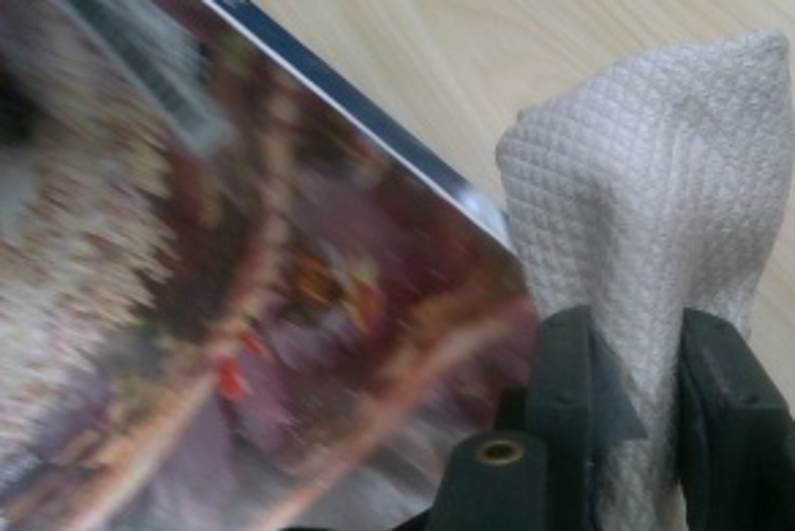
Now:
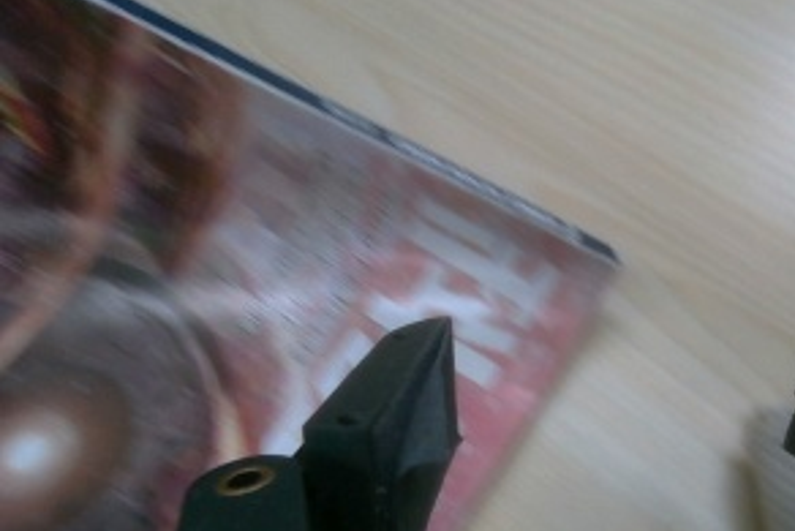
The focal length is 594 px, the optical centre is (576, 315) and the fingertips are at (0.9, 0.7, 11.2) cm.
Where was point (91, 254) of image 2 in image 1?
[376, 443]
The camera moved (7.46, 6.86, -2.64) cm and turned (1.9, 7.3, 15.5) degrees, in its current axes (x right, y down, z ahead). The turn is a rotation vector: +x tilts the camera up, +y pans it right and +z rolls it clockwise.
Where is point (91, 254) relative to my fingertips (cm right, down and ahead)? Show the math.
In image 1: (376, 443)
Lens distortion: small
Without the rotation = (376, 443) rotated by (-1.9, -7.3, -15.5) degrees = (334, 533)
Shift in y = 533 - 254 = 279 px
Pixels from centre = 533 - 315 = 218 px
Depth = (focal length × move down - pixels from centre × move ahead) / shift = (594 × 6.86 - 218 × (-2.64)) / 279 = (4074.84 - (-575.52)) / 279 = 4650.36 / 279 = 16.7 cm
Right of the camera ≈ -13.8 cm
Down from the camera ≈ -1.7 cm
Offset = (right, down, depth) - fingertips = (-13.8, -1.7, 16.7) - (0.9, 0.7, 11.2) = (-14.7, -2.4, 5.5) cm
Is that point where the fingertips would close? no
